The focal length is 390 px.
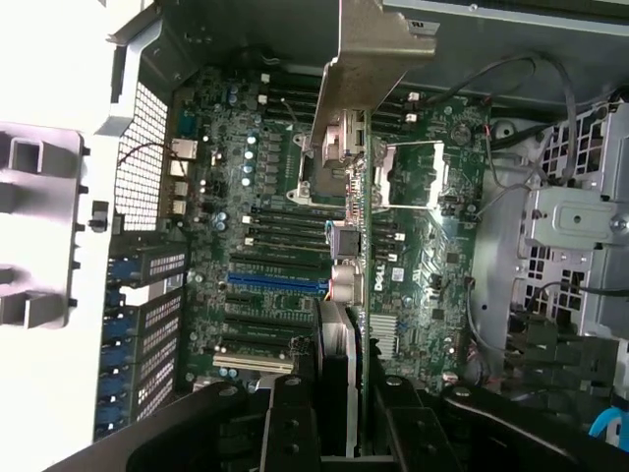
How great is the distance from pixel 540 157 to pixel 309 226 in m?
0.23

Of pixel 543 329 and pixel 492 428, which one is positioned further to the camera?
pixel 543 329

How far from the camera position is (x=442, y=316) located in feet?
1.28

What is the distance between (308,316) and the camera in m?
0.39

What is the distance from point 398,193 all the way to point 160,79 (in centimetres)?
23.6

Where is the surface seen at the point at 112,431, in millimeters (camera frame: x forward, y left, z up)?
(279, 146, -139)

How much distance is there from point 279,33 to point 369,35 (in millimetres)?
253

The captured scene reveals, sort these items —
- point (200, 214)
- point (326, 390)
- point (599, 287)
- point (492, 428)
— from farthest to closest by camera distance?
1. point (200, 214)
2. point (599, 287)
3. point (326, 390)
4. point (492, 428)

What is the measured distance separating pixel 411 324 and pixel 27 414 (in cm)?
41.8

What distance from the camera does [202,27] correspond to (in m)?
0.31

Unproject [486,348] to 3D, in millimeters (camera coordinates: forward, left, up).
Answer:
(396, -179, -111)

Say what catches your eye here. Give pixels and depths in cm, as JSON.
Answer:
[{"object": "processor socket", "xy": [408, 177], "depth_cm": 38.8}]

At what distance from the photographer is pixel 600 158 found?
0.32 metres

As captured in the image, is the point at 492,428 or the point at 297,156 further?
the point at 297,156

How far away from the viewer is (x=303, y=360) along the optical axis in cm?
12.9

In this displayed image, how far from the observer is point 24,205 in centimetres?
39.6

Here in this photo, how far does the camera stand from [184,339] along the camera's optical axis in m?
0.39

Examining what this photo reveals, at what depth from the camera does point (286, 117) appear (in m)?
0.38
